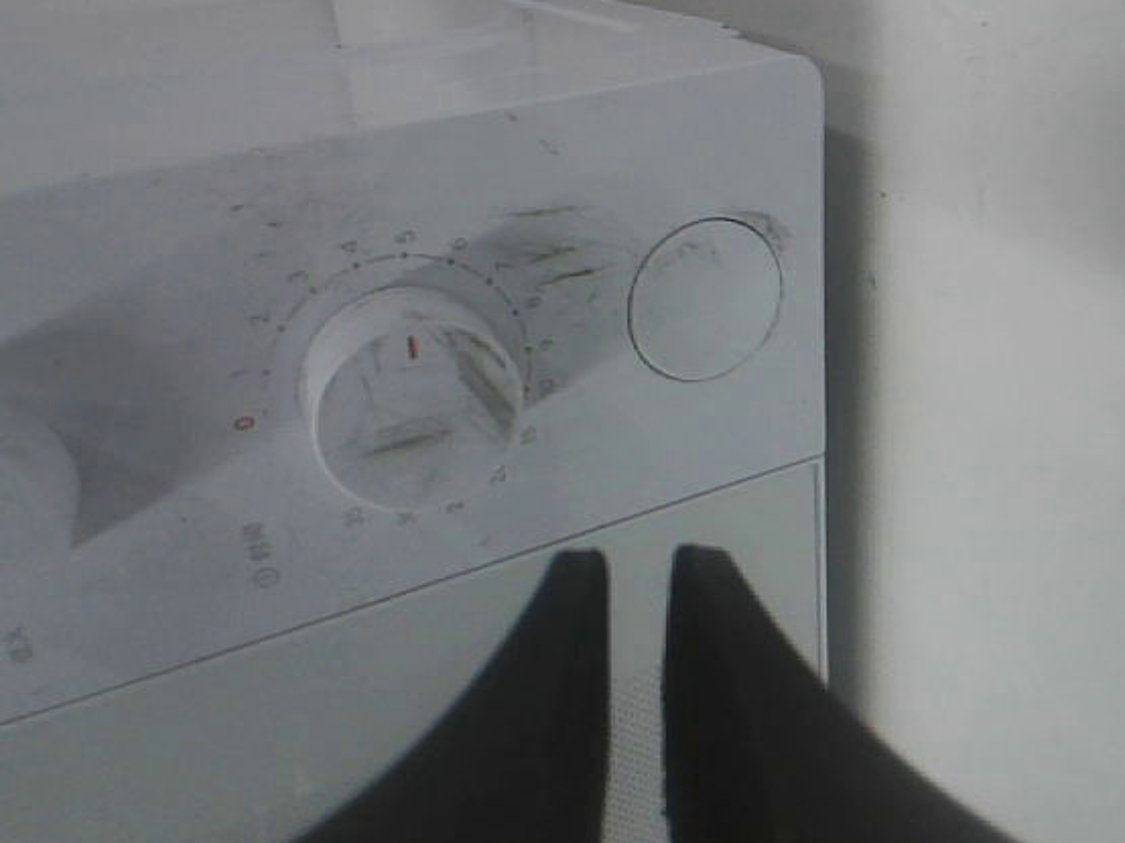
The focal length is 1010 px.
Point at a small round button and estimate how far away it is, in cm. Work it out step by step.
Pixel: (707, 287)
Endpoints: (705, 220), (705, 378)
Apparent size = 378 − 220 = 158 px
Real size ≈ 3.4 cm
Distance from the camera = focal length × real size ÷ apparent size = 1010 × 3.4 ÷ 158 = 21.7 cm
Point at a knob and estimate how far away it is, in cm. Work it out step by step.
Pixel: (411, 384)
Endpoints: (383, 292), (442, 499)
Apparent size = √((442 − 383)² + (499 − 292)²) = 215 px
Real size ≈ 3.8 cm
Distance from the camera = focal length × real size ÷ apparent size = 1010 × 3.8 ÷ 215 = 17.9 cm
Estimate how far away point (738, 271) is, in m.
0.21
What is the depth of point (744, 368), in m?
0.22
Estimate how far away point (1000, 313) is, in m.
0.20
